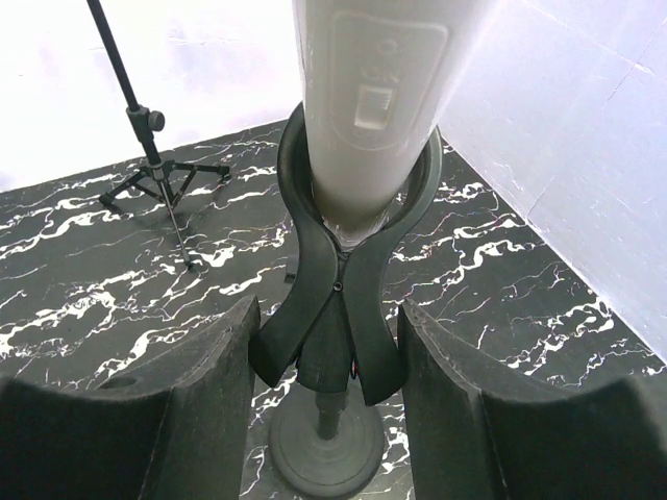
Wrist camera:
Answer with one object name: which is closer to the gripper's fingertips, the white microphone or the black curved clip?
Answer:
The black curved clip.
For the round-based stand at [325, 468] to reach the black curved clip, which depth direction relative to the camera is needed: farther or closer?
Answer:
Closer.
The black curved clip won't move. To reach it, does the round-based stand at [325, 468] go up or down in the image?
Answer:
Up.
